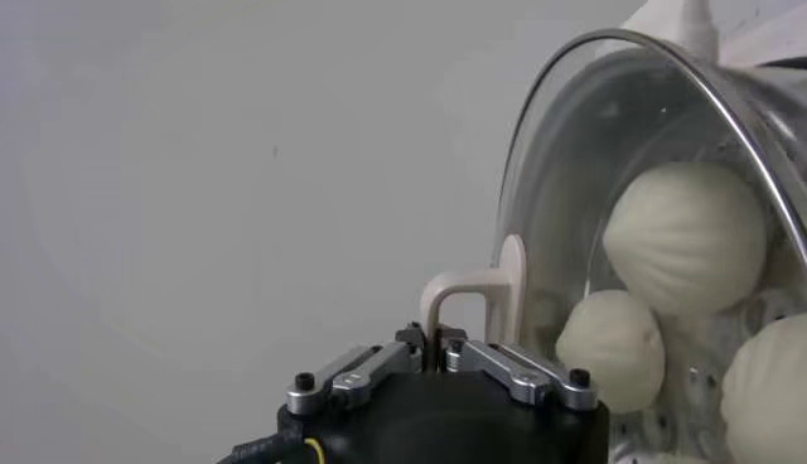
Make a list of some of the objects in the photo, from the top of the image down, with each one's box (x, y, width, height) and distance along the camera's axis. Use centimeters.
white steamed bun: [603, 163, 164, 152]; 18.6 cm
white steamed bun: [556, 290, 109, 124]; 24.9 cm
white steamed bun: [721, 314, 86, 150]; 13.0 cm

